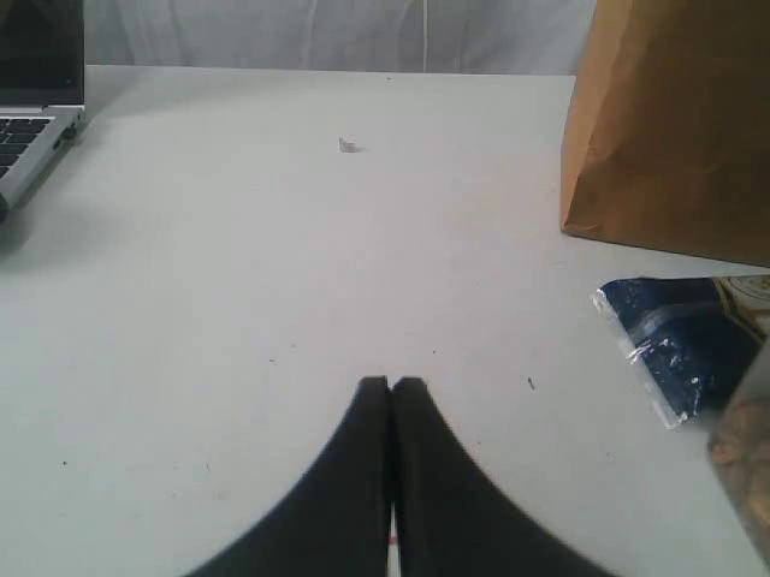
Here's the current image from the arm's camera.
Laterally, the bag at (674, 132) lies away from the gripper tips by 16.8 centimeters to the right.
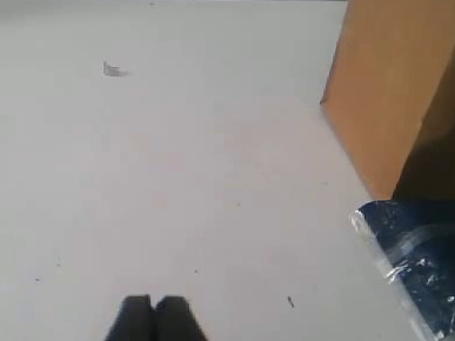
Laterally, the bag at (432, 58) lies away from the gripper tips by 15.7 centimeters to the right.
